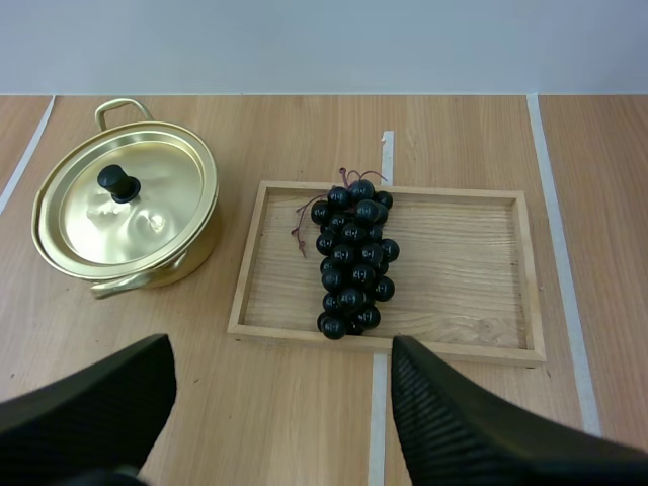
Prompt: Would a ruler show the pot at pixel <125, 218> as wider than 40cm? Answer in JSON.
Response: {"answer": false}

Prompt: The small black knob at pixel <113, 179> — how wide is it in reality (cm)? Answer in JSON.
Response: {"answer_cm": 2.0}

